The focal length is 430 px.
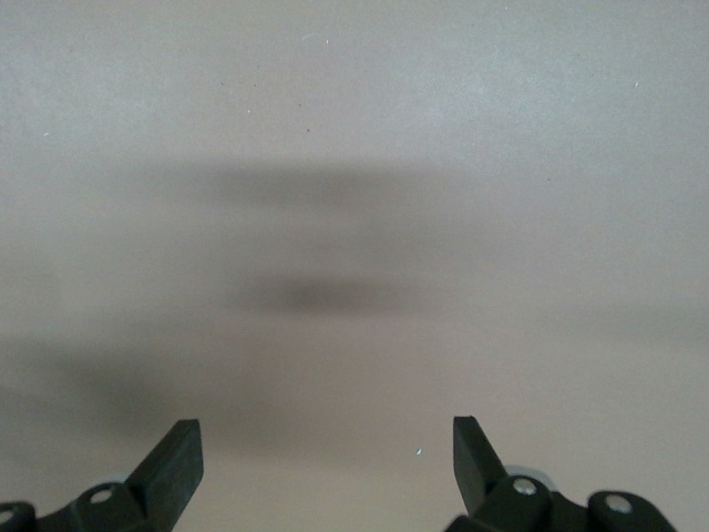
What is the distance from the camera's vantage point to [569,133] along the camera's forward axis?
0.315 metres

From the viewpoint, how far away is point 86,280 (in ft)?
1.344

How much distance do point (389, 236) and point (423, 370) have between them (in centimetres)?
12.9

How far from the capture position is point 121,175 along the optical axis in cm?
37.2

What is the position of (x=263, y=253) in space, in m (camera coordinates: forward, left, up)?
(0.377, 0.083, 0.013)

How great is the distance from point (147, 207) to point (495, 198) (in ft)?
0.977

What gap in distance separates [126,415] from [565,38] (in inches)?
20.76

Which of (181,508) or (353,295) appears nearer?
(181,508)

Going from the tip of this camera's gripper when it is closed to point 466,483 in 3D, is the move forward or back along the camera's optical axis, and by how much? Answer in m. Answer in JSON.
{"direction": "back", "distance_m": 0.032}

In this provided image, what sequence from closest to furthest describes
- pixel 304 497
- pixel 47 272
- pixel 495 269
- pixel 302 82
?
pixel 302 82, pixel 495 269, pixel 47 272, pixel 304 497

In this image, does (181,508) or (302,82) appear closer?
(181,508)

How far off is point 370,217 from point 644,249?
217 millimetres

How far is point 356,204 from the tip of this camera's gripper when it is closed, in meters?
0.220

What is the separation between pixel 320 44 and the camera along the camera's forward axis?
0.320 m

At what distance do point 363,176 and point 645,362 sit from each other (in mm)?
285

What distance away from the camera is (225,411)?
434mm

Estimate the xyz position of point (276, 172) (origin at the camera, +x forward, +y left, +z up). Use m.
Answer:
(0.354, 0.067, 0.079)

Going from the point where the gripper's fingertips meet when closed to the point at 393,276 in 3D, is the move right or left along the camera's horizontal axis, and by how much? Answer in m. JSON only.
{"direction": "right", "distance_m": 0.042}

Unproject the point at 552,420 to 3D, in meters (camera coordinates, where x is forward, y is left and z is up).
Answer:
(0.388, -0.178, -0.139)

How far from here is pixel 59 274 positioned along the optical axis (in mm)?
411

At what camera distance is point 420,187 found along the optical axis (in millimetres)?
342

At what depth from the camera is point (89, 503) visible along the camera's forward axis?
10.0 centimetres

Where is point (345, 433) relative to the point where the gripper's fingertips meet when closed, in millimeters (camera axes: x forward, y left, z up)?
(258, 1, -104)

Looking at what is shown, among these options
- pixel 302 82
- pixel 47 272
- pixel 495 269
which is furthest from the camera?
pixel 47 272

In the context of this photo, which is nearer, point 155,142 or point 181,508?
point 181,508

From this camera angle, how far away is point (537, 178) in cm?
32.8

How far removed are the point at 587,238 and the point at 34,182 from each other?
48.0 cm
